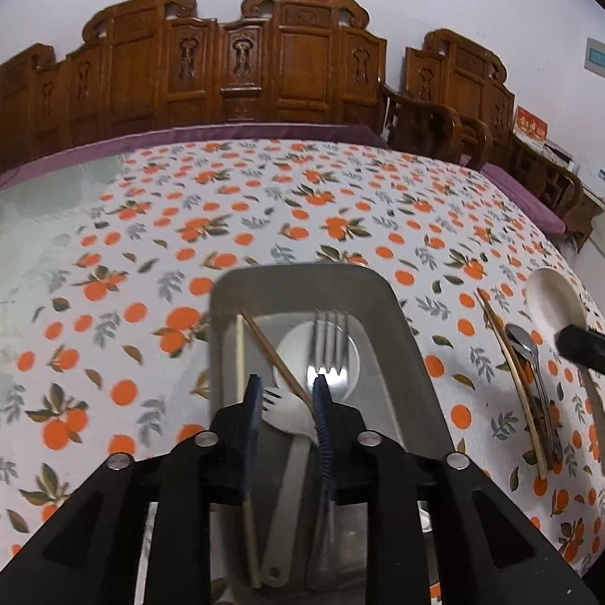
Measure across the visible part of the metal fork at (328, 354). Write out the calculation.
Actual span ≈ 2.6 cm
Edge pixels: (308, 354), (349, 356)
Apparent span = √((349 − 308)² + (356 − 354)²) = 41 px
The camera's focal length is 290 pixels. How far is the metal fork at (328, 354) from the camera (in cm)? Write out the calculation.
Depth = focal length × actual span ÷ apparent span = 290 × 2.6 ÷ 41 = 18.4 cm
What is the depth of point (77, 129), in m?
0.840
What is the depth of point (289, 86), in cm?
91.1
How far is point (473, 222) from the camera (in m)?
0.391
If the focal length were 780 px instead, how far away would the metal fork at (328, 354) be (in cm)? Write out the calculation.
Depth = focal length × actual span ÷ apparent span = 780 × 2.6 ÷ 41 = 49.5 cm
